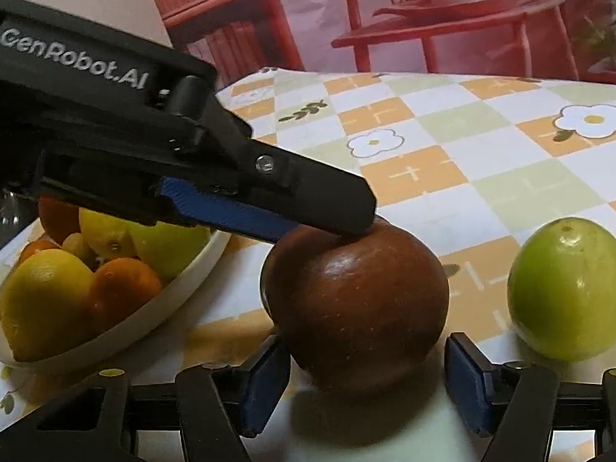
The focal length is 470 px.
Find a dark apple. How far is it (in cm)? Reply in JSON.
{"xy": [358, 311], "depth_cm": 12.0}
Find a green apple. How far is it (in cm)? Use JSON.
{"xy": [572, 286], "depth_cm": 13.4}
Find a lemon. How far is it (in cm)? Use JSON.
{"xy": [44, 315], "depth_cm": 18.5}
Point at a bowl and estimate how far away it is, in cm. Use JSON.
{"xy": [180, 289], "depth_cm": 20.8}
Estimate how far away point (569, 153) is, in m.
0.260
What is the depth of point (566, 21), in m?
0.794
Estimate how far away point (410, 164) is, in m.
0.292
